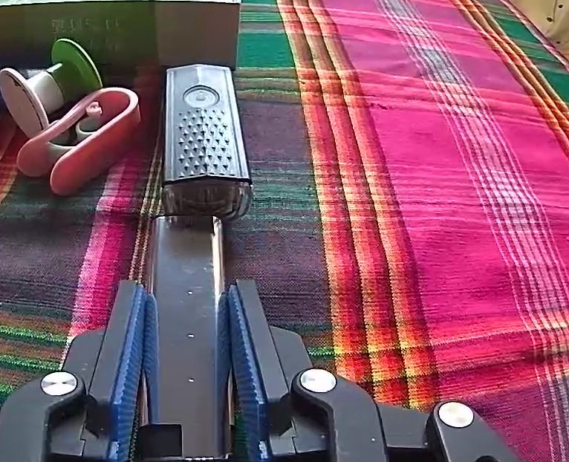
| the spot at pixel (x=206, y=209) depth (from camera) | 13.8 cm |
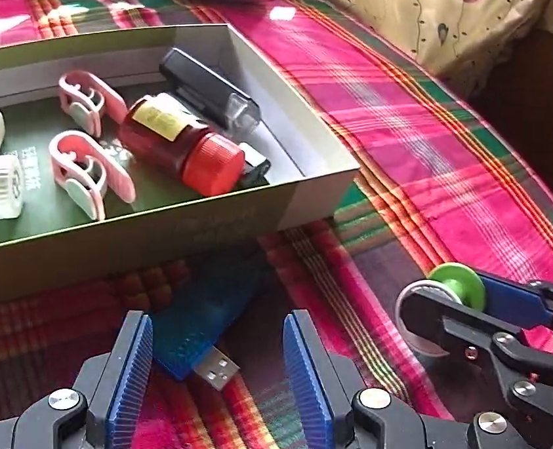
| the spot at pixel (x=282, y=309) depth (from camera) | 16.7 cm |
